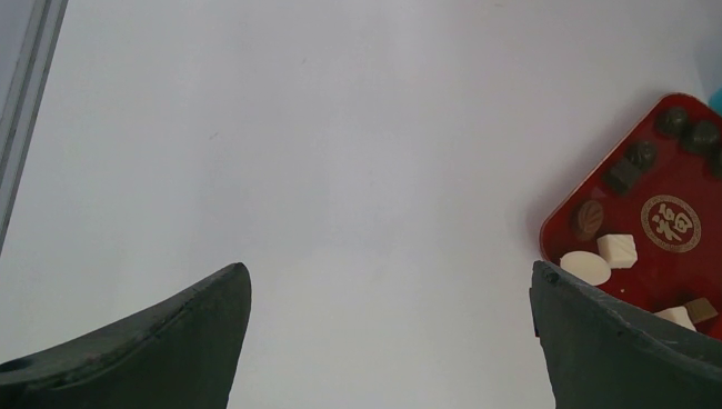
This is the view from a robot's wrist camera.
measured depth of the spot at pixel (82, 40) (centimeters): 48.7
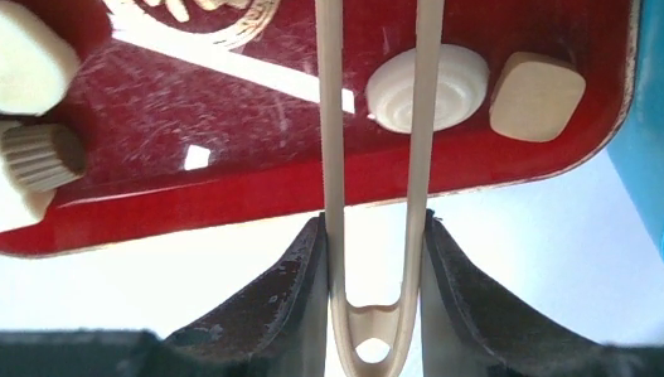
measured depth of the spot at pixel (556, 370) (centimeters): 4.2
